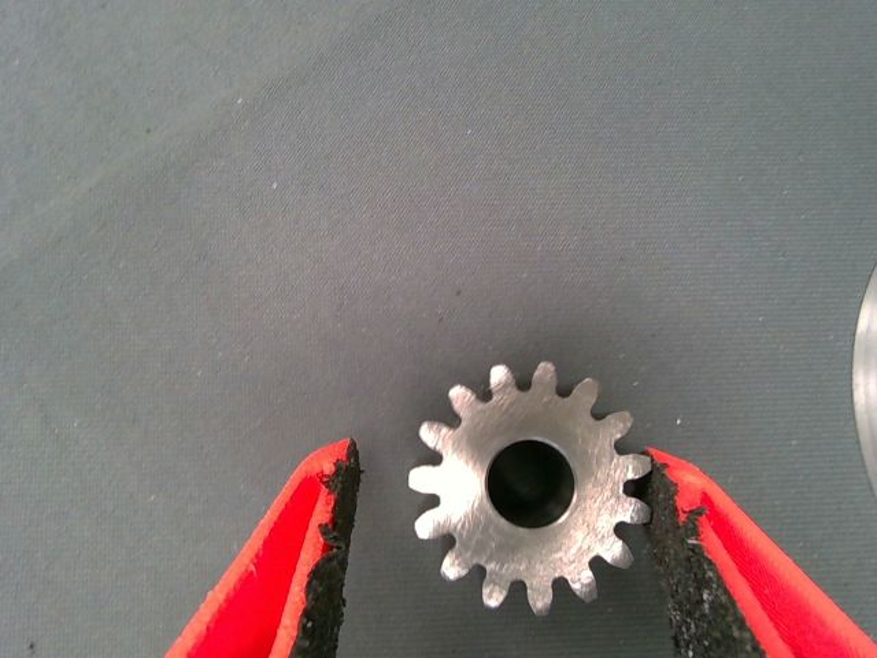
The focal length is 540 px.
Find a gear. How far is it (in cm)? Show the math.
Pixel: (530, 531)
Opposite edges: (408, 484), (622, 490)
Apparent span = sqrt((622 - 408)^2 + (490 - 484)^2) = 214 px
True span ≈ 3.5 cm
Distance from the camera = focal length * true span / apparent span = 540 * 3.5 / 214 = 8.8 cm
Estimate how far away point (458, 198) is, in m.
0.124
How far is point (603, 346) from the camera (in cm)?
12.0
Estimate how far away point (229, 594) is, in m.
0.060
